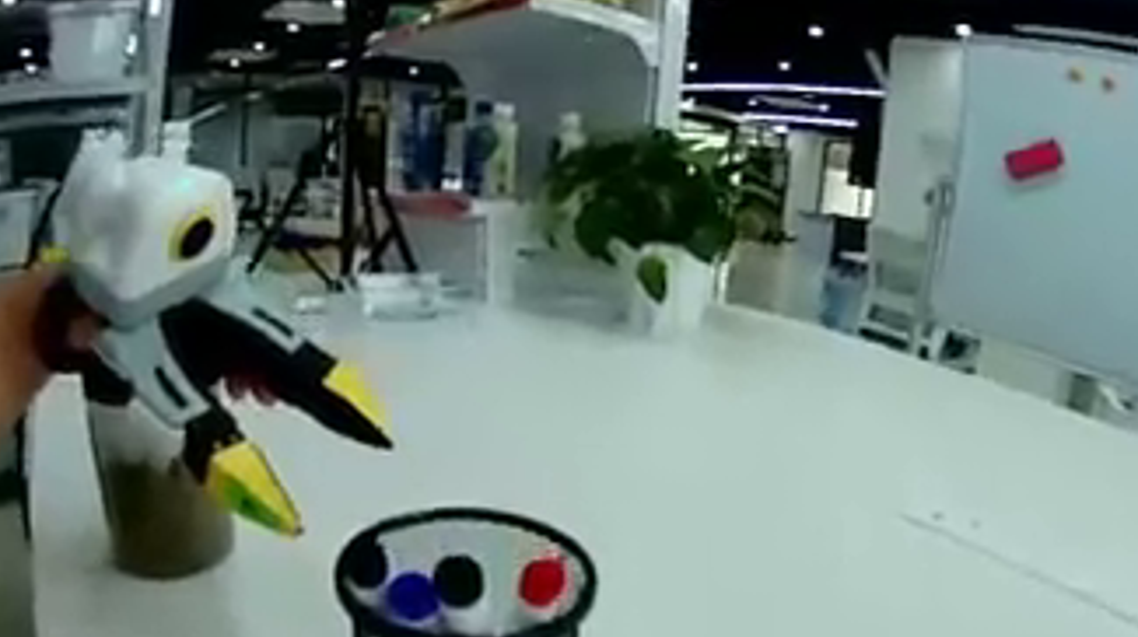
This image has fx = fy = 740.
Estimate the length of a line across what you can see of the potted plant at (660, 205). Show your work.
True size ≈ 25.3 cm
Opposite edges: (596, 141), (717, 262)
Size in pixels = √((717 - 596)² + (262 - 141)²) = 171 px
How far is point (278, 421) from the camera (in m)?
0.611
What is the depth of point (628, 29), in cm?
118.3
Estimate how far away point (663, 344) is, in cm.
101.4
